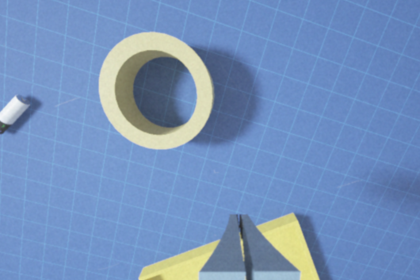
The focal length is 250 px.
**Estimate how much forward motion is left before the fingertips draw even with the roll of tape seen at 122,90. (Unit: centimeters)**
11.3

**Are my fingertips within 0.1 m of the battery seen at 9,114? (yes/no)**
No.

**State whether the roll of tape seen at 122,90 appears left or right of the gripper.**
left

